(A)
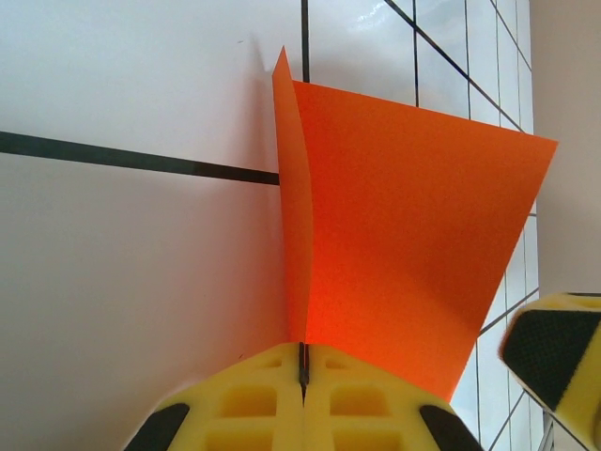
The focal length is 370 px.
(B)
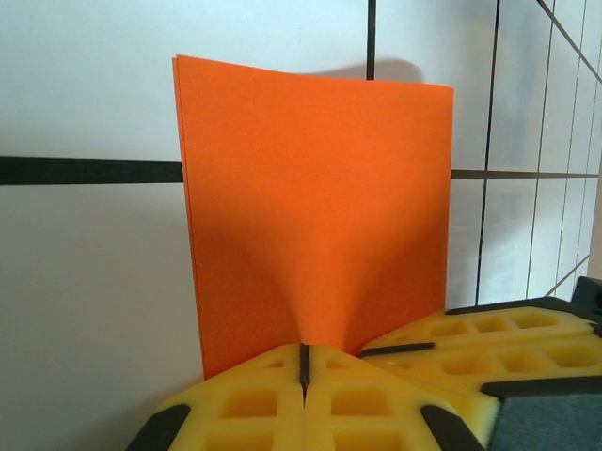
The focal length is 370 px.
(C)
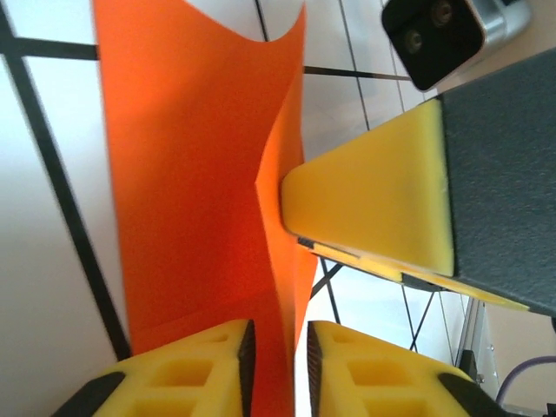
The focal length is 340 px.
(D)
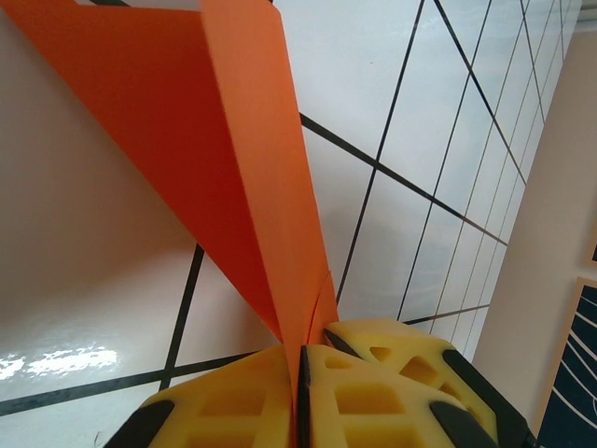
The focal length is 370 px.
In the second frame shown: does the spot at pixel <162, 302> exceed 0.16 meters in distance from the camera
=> no
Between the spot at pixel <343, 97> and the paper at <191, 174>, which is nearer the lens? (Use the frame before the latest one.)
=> It's the paper at <191, 174>.
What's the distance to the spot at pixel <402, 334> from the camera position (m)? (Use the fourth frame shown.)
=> Its depth is about 0.124 meters.
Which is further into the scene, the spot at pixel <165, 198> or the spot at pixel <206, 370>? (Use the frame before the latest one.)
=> the spot at pixel <165, 198>
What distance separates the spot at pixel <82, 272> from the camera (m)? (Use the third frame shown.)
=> About 0.078 meters from the camera.
